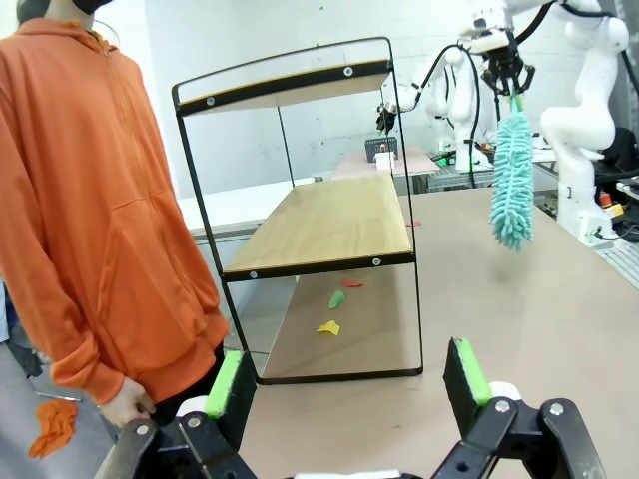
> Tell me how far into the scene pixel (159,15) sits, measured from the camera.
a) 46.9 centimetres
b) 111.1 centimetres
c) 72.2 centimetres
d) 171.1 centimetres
d
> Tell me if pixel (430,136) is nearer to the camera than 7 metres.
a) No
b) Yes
b
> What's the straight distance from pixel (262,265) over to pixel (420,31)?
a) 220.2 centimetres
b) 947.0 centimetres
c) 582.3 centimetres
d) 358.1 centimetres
d
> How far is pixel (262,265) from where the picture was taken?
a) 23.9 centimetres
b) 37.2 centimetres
b
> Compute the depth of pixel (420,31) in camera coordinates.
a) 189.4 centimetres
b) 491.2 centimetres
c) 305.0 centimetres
c
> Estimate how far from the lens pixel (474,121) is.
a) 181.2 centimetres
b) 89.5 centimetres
a
